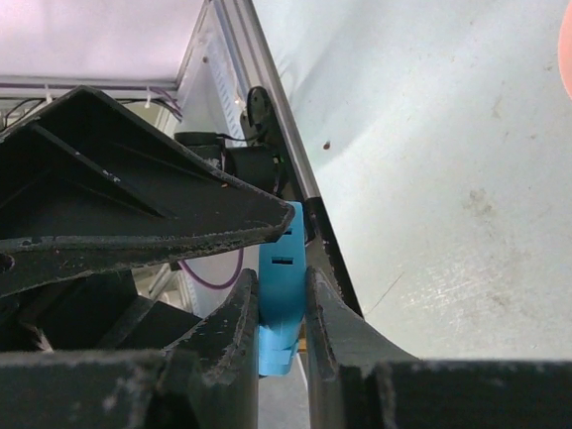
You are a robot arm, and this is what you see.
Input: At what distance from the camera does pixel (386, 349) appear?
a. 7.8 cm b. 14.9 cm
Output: a. 7.8 cm
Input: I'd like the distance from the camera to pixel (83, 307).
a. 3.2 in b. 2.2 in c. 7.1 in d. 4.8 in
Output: c. 7.1 in
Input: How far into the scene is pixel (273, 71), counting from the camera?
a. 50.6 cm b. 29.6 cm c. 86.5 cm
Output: a. 50.6 cm
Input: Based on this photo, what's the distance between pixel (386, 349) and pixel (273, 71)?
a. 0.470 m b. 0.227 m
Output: a. 0.470 m
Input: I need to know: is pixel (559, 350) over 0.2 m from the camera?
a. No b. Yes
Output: b. Yes
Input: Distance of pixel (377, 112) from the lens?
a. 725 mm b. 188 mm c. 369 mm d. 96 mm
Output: c. 369 mm
